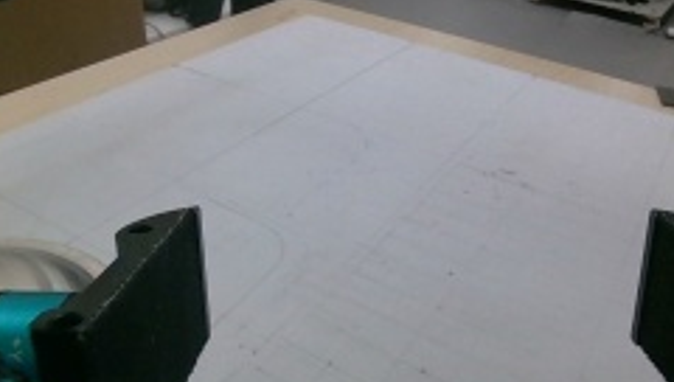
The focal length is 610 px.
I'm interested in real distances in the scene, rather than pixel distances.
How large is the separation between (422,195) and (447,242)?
0.05 meters

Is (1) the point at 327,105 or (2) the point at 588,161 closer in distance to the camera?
(2) the point at 588,161

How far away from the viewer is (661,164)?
0.43 meters

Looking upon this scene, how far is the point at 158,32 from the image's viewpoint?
2.25 metres

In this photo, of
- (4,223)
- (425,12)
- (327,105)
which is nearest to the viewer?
(4,223)

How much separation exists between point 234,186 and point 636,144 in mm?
303

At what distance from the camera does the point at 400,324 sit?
0.938 ft

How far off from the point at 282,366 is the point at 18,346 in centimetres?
19.5

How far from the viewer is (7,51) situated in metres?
1.75

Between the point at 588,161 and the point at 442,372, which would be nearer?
the point at 442,372

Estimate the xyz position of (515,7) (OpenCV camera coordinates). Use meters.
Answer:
(0.899, -0.924, 3.068)

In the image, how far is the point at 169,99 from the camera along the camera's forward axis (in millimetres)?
471

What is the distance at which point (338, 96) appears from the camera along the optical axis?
49.6 centimetres

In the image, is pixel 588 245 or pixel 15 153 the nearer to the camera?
pixel 588 245

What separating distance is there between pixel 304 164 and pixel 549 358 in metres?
0.20

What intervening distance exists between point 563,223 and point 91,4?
71.23 inches

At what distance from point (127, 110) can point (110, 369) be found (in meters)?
0.41

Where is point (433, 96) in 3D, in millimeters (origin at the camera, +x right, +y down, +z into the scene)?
(81, -78, 508)

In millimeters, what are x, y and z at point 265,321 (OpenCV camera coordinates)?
(-33, 61, 284)

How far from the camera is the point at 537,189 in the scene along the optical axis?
39.4 cm

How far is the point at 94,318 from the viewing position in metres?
0.07

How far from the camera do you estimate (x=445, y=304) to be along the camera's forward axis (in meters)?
0.30

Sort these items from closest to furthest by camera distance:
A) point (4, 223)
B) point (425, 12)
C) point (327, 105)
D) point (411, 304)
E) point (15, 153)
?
point (411, 304) → point (4, 223) → point (15, 153) → point (327, 105) → point (425, 12)
